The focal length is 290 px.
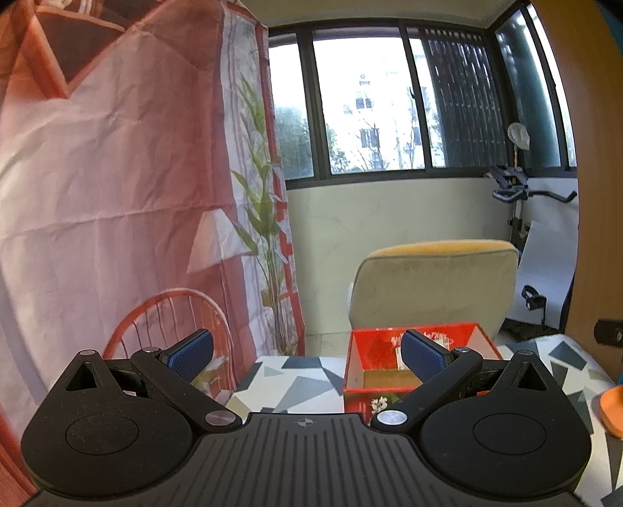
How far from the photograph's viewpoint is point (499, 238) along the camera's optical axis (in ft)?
5.718

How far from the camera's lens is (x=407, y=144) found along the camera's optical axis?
6.019ft

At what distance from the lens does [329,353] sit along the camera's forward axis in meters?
1.816

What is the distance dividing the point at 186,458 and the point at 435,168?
6.981 feet

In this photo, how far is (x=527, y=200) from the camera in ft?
4.366

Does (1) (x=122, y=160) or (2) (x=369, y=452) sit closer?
(2) (x=369, y=452)

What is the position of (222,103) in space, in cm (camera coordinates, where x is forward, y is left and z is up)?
(66.3, 22.4, 42.5)

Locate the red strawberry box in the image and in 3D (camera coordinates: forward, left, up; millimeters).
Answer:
[483,337], at (540, -388, -161)

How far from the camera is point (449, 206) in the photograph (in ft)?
5.820

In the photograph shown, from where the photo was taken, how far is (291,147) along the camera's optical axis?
1.943 m

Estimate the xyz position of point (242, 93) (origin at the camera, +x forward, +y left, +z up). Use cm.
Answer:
(76.8, 19.8, 52.2)

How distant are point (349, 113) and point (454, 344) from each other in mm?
1753

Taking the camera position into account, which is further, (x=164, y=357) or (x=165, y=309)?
(x=165, y=309)

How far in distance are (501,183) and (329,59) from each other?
4.836ft

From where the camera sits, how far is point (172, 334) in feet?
1.606

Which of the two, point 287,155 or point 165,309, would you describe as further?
point 287,155

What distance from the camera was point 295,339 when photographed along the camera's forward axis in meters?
1.086

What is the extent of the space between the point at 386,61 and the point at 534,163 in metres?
1.313

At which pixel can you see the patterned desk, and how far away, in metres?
(295,384), 0.684 metres
